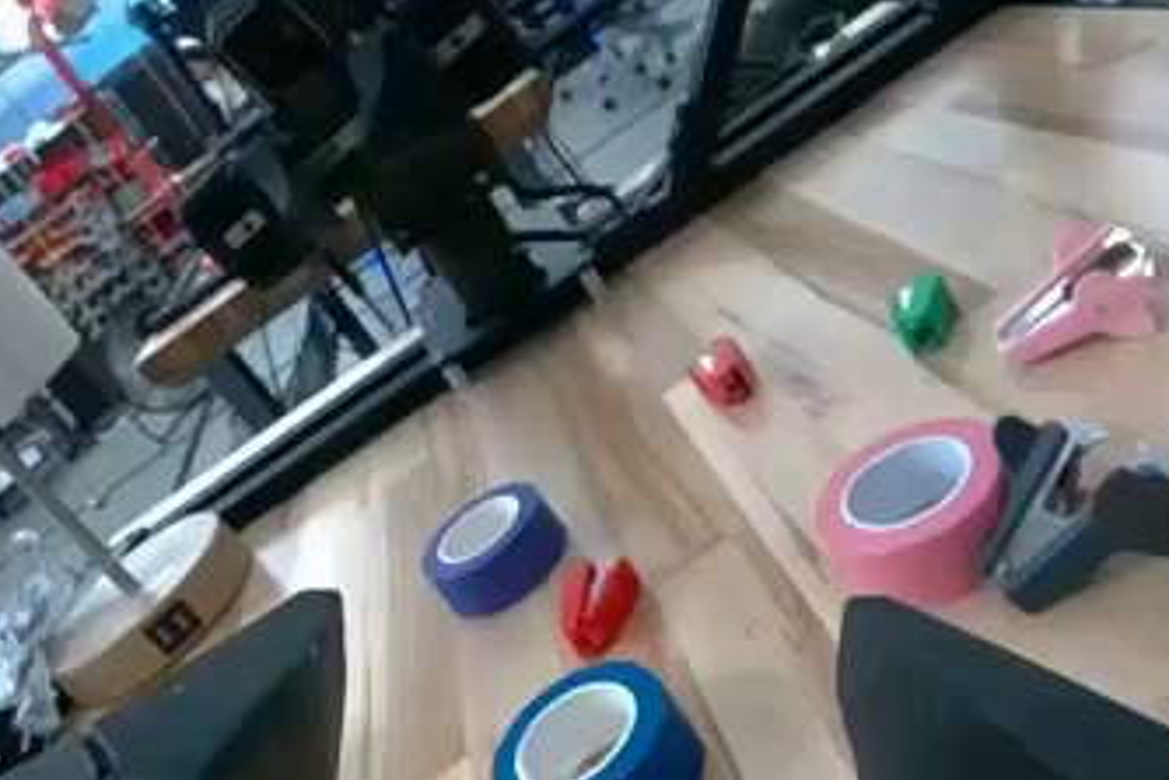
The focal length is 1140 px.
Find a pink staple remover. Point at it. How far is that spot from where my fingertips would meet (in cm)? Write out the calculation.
Where the fingertips would meet: at (607, 668), depth: about 11.0 cm
Pink staple remover: at (1090, 302), depth: about 38.1 cm
Ahead = object depth - fingertip depth = 38.1 - 11.0 = 27.1 cm
Right of the fingertips: about 18.9 cm
Down from the fingertips: about -7.6 cm
Total distance = sqrt(ahead^2 + right^2 + down^2) = sqrt(27.1^2 + 18.9^2 + (-7.6)^2) = 33.9 cm
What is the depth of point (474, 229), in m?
0.725
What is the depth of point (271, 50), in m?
0.552
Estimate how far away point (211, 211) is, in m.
0.569
